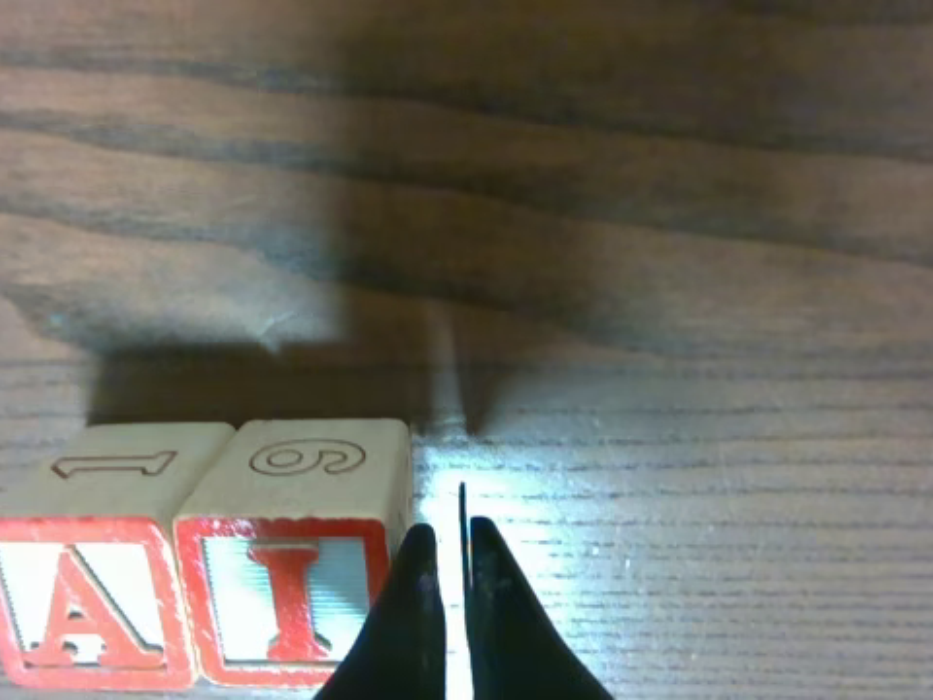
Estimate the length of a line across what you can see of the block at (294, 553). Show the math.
Real size ≈ 2.9 cm
Endpoints: (179, 553), (389, 553)
Apparent size = 389 − 179 = 210 px
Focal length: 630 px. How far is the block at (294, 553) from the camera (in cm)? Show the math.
Depth = focal length × real size / apparent size = 630 × 2.9 / 210 = 8.7 cm
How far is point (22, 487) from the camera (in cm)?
9.4
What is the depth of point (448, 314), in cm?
10.5
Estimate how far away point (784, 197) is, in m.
0.097
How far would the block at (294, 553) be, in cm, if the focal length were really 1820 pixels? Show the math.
Depth = focal length × real size / apparent size = 1820 × 2.9 / 210 = 25.1 cm
